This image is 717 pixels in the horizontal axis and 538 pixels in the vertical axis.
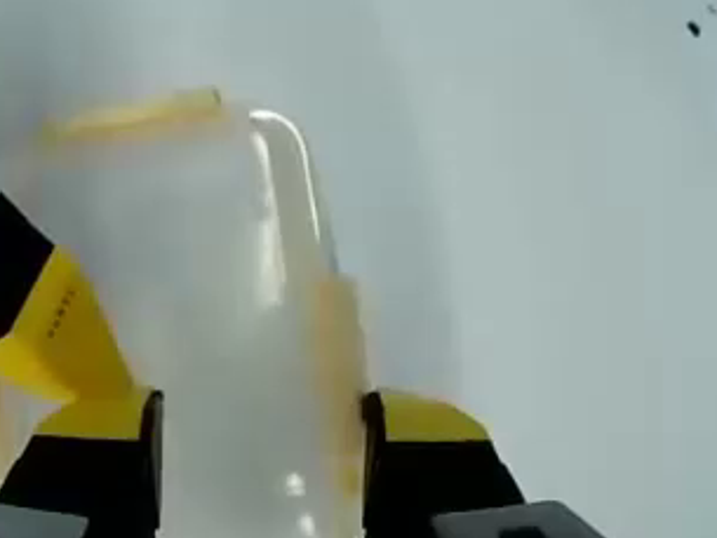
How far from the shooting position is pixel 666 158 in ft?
0.722

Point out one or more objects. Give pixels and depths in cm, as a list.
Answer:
- container (208,381): 19.4 cm
- yellow latch (137,113): 20.2 cm

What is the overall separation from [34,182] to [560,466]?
0.278 m

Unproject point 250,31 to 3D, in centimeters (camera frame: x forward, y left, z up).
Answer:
(21.1, 4.8, 11.1)

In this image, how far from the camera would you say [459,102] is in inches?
8.43

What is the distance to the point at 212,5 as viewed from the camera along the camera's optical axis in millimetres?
211

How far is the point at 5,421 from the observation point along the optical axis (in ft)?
0.603

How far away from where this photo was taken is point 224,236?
201mm

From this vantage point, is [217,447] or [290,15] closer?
[217,447]

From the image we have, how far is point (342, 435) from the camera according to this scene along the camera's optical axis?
197 mm

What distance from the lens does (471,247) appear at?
0.682 ft

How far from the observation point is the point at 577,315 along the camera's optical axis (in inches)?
8.20

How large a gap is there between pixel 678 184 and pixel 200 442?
0.841ft

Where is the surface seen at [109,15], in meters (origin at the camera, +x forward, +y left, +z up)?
(0.207, 0.125, 0.129)

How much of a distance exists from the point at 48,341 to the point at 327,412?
0.417 feet

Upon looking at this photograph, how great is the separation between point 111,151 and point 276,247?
0.291ft

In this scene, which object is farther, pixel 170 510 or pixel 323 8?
pixel 323 8
